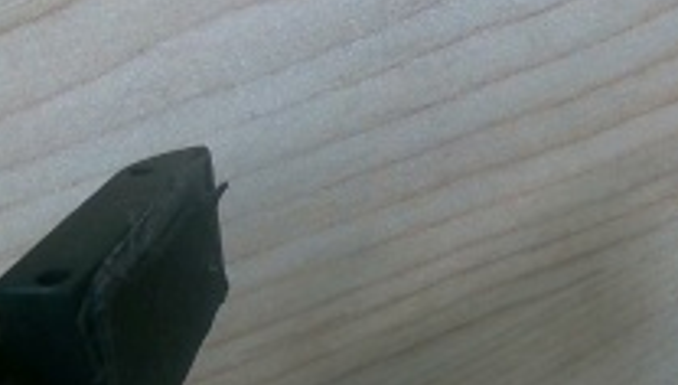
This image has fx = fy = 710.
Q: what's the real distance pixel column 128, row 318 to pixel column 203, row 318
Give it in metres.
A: Straight line: 0.022 metres.
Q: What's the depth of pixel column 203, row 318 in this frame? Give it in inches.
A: It's about 3.9 inches away.
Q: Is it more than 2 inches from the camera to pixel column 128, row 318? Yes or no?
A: Yes.
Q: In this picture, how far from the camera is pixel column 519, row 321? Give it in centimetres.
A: Somewhere near 11.6 centimetres.
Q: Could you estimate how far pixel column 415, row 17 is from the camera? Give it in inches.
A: About 5.0 inches.
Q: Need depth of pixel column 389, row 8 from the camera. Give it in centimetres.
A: Depth: 12.9 centimetres.
